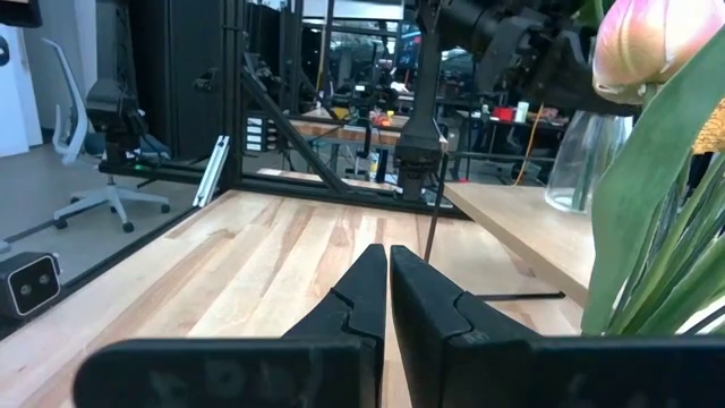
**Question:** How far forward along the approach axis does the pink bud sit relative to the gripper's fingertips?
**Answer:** approximately 34 millimetres

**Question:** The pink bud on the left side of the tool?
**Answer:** no

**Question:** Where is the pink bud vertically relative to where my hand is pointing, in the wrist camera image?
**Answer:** 65 millimetres up

